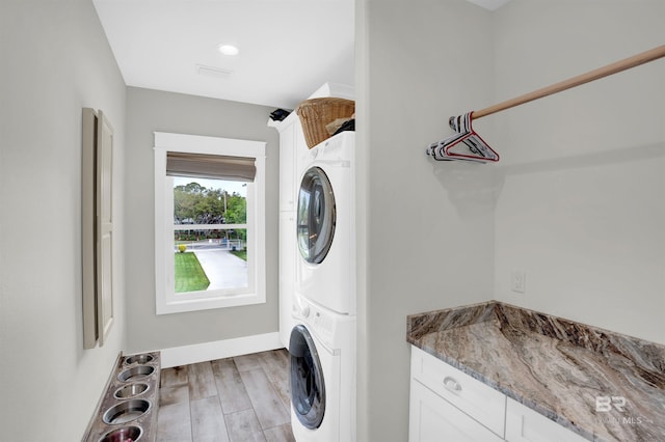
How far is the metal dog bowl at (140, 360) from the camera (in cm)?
273.6
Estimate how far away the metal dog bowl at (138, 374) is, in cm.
249.6
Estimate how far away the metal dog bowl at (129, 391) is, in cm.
219.7
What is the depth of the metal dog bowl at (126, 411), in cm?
198.6
